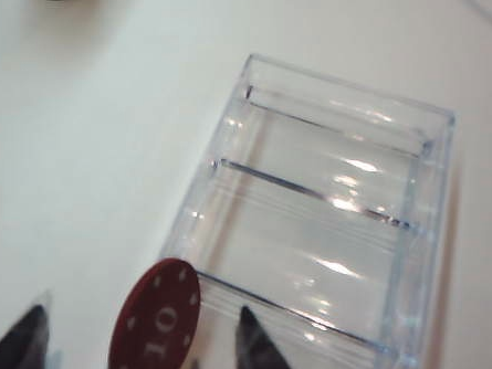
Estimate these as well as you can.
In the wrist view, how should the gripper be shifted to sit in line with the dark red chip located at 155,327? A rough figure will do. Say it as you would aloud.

right by zero centimetres, then down by three centimetres

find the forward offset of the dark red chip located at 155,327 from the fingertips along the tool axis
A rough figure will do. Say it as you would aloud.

three centimetres

